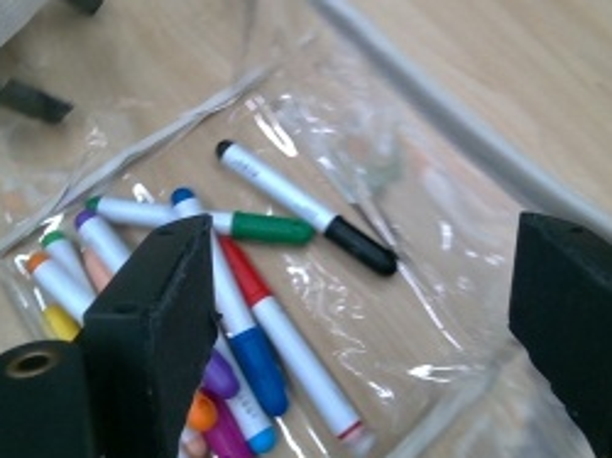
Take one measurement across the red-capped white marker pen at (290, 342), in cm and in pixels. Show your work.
Physical size ≈ 14.0 cm
Opposite edges: (219, 238), (364, 451)
Size in the image = √((364 - 219)² + (451 - 238)²) = 258 px
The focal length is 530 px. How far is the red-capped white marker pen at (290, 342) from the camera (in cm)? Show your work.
Distance from the camera = focal length · physical size / size in the image = 530 · 14.0 / 258 = 28.8 cm
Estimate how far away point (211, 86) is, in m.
0.367
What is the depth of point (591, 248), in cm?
8.6
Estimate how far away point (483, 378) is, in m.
0.291
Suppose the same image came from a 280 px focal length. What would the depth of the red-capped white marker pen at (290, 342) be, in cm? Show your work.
Distance from the camera = focal length · physical size / size in the image = 280 · 14.0 / 258 = 15.2 cm
